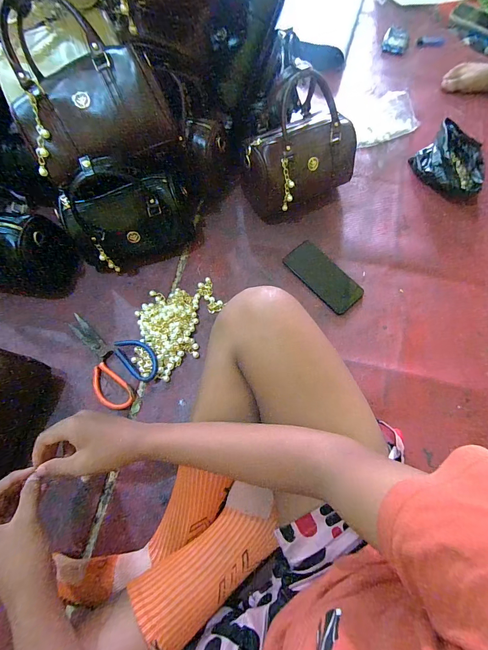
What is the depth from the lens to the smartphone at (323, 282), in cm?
63.4
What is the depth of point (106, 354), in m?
0.56
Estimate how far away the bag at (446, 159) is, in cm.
70.4
